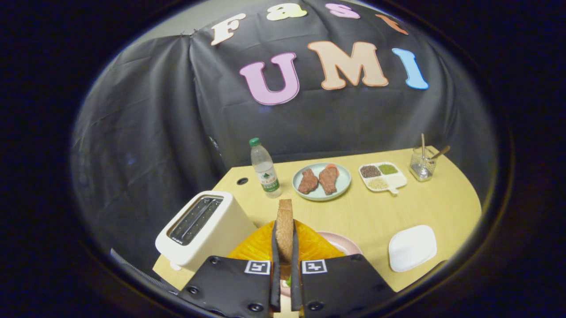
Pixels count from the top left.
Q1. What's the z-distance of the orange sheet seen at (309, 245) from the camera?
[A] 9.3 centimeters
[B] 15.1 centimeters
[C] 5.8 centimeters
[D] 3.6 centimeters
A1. A

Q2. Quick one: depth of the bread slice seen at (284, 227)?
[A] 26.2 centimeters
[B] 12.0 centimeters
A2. B

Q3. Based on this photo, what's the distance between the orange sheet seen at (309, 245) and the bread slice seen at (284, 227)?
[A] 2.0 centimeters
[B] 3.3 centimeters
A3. B

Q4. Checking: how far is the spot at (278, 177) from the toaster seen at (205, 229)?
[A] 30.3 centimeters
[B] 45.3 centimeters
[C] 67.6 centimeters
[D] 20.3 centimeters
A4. B

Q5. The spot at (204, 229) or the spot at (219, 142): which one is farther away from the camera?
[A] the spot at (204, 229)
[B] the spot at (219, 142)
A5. B

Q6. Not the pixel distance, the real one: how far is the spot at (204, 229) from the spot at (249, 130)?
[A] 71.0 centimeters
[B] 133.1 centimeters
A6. A

